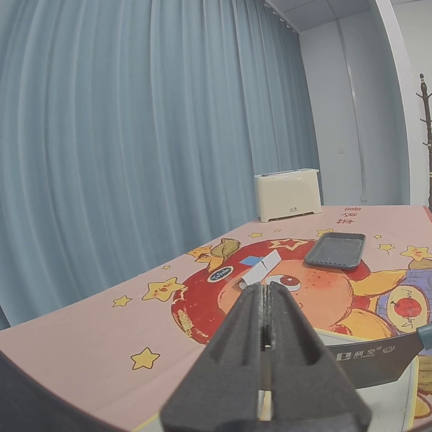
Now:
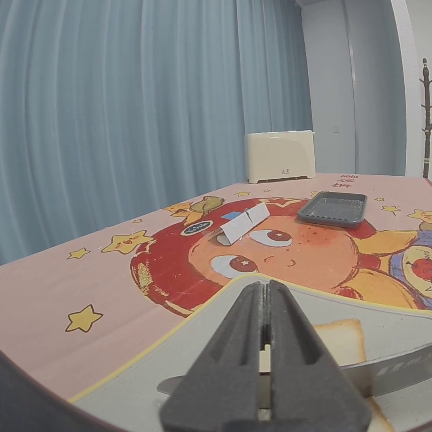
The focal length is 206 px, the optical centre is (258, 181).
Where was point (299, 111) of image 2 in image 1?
[303, 135]
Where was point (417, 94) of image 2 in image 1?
[416, 109]
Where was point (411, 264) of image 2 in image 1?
[394, 303]
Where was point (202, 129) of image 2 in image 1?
[212, 165]
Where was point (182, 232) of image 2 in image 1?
[208, 279]
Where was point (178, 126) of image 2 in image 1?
[190, 164]
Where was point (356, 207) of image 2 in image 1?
[355, 247]
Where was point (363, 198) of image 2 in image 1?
[363, 237]
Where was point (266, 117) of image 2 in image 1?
[272, 146]
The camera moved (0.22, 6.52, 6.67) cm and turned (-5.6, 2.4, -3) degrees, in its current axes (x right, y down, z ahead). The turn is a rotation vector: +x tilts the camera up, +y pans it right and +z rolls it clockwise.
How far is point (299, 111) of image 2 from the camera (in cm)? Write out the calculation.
Same point in image 1: (303, 135)
Lens distortion: small
Without the rotation = (303, 135) rotated by (5.6, -2.4, 3) degrees = (298, 116)
Parallax in y = 116 - 111 = 5 px, too small to triangulate
Depth by eye ~ 239.8 cm
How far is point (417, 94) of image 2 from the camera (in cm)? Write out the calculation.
Same point in image 1: (416, 109)
Lens distortion: too large to triangulate
Depth by eye ~ 121.9 cm
